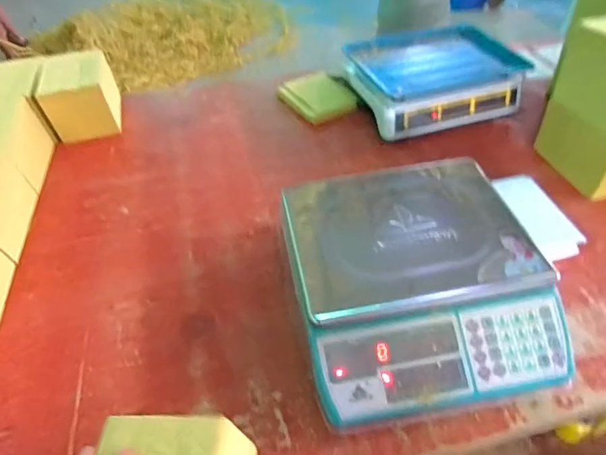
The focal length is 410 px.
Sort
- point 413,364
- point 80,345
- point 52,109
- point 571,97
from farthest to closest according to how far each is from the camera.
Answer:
point 52,109 → point 571,97 → point 80,345 → point 413,364

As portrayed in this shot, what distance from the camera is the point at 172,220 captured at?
0.693 m

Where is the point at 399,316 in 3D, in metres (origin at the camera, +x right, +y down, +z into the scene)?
(0.110, 0.102, 0.467)

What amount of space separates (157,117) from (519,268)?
75.6 centimetres

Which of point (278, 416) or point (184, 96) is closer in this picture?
point (278, 416)

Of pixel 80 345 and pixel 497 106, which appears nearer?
pixel 80 345

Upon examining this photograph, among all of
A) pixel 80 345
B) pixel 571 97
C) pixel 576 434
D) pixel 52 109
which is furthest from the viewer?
pixel 576 434

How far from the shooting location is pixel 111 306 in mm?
583

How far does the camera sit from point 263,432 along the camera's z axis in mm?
467

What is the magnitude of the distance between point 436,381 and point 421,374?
0.017m

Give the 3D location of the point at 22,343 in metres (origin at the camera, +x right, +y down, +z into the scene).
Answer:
(-0.374, 0.154, 0.546)

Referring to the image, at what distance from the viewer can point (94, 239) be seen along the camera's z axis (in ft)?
2.178

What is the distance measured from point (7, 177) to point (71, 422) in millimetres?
422

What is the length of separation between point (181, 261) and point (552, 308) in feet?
1.651

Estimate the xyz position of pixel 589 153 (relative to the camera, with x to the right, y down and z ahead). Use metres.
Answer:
(0.474, -0.122, 0.678)

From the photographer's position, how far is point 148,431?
0.363 metres

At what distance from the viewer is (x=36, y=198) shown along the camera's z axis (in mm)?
731

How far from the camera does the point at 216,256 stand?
63.6 cm

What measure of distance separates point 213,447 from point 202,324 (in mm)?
232

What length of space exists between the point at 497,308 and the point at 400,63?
563mm

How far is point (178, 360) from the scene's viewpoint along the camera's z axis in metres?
0.525

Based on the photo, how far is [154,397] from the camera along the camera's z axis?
0.492 meters

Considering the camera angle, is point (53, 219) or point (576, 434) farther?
point (576, 434)
